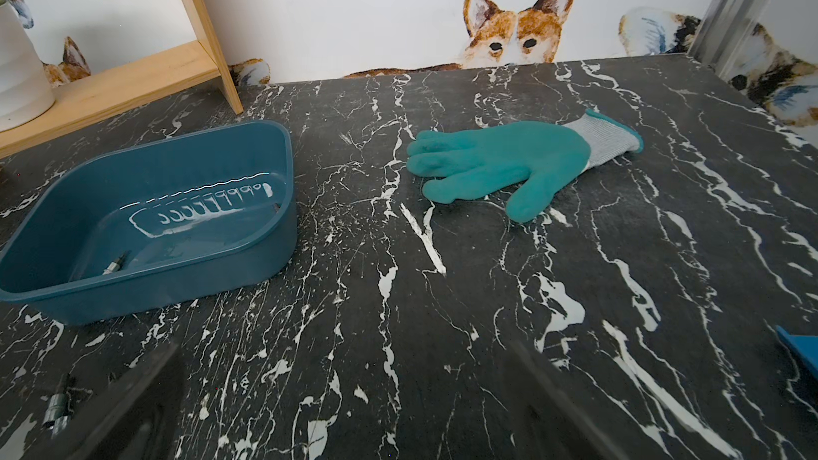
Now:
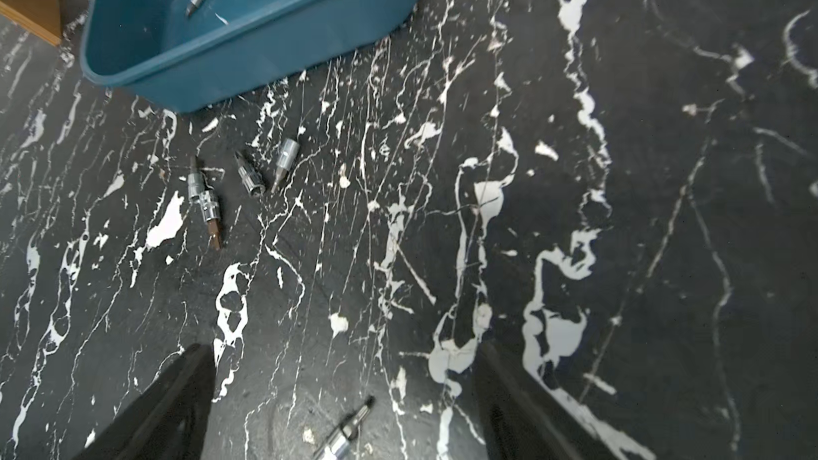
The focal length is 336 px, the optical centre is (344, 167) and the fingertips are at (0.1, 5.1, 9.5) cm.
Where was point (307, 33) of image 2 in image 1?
[203, 276]
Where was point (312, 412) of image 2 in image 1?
out of view
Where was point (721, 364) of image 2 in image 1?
out of view
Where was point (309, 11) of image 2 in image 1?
[206, 264]
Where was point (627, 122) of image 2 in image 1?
[412, 375]
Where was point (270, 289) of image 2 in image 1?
out of view
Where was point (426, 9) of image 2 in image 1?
[298, 263]
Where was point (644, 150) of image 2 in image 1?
[421, 399]
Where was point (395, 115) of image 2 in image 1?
[260, 350]
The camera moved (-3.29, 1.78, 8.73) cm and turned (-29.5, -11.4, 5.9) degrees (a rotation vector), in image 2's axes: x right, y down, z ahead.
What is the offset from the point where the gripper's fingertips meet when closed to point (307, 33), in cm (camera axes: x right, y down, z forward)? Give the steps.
Same point in image 1: (203, 276)
Lens distortion: small, but non-square pixels can throw off triangulation
Depth by eye ≈ 20.0 cm
Right of the camera ≈ -2.2 cm
Down from the camera ≈ -7.4 cm
Offset = (right, down, depth) - fingertips = (-2.2, -7.4, 20.0) - (0.1, 5.1, 9.5) = (-2.3, -12.5, 10.5) cm
Is that point where the fingertips would close? no
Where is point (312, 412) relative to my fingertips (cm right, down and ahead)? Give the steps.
Same point in image 1: out of view, so can't triangulate
Depth by eye ≈ 17.0 cm
Right of the camera ≈ -1.6 cm
Down from the camera ≈ 11.6 cm
Offset = (right, down, depth) - fingertips = (-1.6, 11.6, 17.0) - (0.1, 5.1, 9.5) = (-1.7, 6.5, 7.5) cm
Is that point where the fingertips would close? no
